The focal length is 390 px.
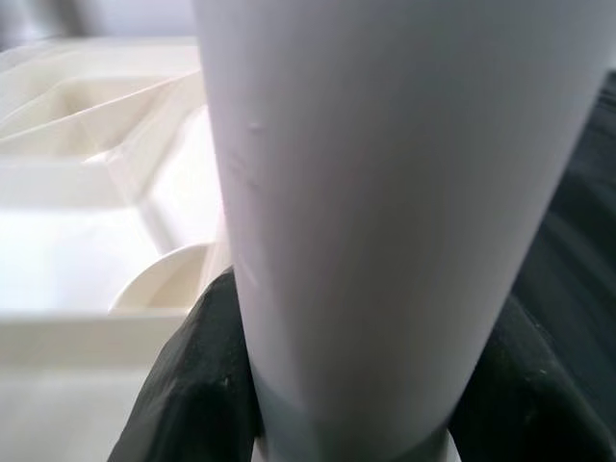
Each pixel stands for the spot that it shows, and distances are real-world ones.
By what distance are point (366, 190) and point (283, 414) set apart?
0.037 meters

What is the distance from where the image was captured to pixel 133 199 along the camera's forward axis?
0.746 ft

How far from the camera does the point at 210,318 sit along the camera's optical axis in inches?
2.48

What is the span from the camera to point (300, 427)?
6.0 centimetres

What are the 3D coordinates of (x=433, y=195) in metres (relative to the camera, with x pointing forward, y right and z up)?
(0.053, 0.017, 0.004)

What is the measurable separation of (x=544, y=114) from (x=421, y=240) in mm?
23

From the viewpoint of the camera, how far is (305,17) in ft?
0.155

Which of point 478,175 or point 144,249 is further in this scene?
point 144,249

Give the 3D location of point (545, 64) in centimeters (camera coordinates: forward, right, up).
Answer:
(4.8, 3.0, 2.0)

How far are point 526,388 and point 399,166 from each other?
3.6 cm

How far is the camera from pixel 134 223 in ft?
0.688

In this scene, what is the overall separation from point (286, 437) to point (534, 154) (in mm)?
57

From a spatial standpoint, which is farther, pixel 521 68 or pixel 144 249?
pixel 144 249

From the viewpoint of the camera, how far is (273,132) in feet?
0.179

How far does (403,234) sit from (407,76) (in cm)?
2.1

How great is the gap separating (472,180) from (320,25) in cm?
2.8

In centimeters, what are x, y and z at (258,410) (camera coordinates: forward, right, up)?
(6.4, -0.8, -3.0)

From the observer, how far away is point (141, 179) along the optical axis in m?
0.245

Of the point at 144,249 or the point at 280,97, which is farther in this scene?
the point at 144,249

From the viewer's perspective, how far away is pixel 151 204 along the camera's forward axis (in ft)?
0.736

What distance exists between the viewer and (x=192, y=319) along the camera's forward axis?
0.212ft
